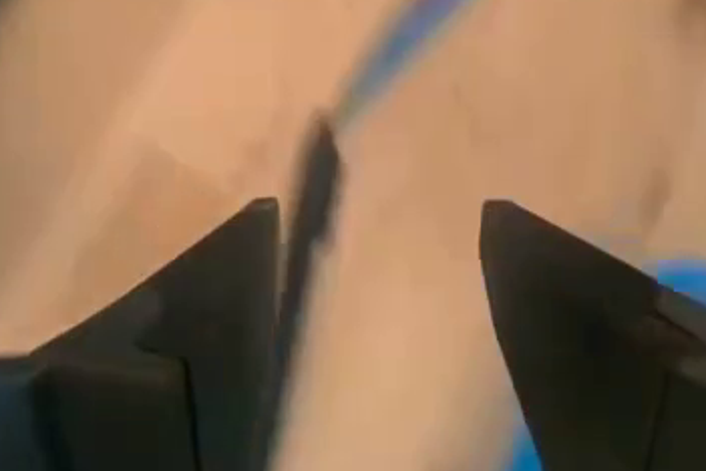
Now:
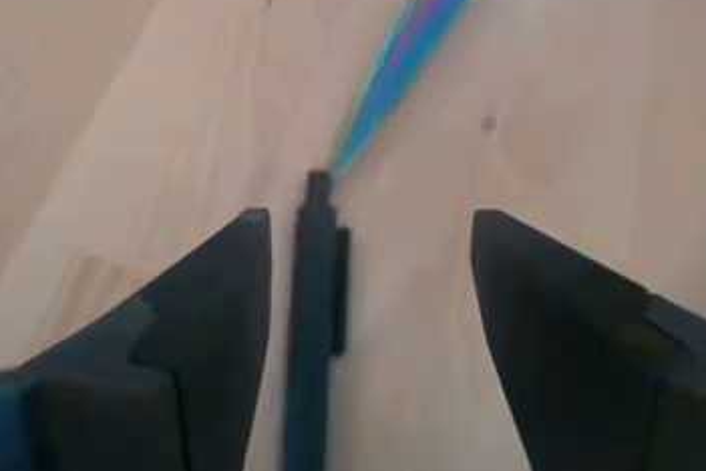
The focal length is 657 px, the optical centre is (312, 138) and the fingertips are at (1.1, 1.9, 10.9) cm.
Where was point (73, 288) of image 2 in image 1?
[135, 189]
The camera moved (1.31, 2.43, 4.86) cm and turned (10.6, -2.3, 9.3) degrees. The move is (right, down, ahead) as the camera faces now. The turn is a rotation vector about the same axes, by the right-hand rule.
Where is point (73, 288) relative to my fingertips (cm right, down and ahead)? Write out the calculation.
In image 1: (135, 189)
Lens distortion: small
With the camera's turn undone = (135, 189) rotated by (-10.6, 2.3, -9.3) degrees = (178, 340)
Parallax in x = 178 - 73 = 105 px
Pixels from centre = 178 - 312 = -134 px
Depth = (focal length * move right - pixels from centre * move ahead) / parallax = (657 * 1.31 - (-134) * 4.86) / 105 = (860.67 - (-651.24)) / 105 = 1511.91 / 105 = 14.4 cm
Right of the camera = (x - centre x) * depth / focal length = (73 - 312) * 14.4 / 657 = -5.2 cm
Down from the camera = (y - centre y) * depth / focal length = (288 - 138) * 14.4 / 657 = 3.3 cm
From the fingertips = (right, down, depth) - fingertips = (-5.2, 3.3, 14.4) - (1.1, 1.9, 10.9) = (-6.3, 1.4, 3.5) cm
Would closing now pinch that exact spot? no
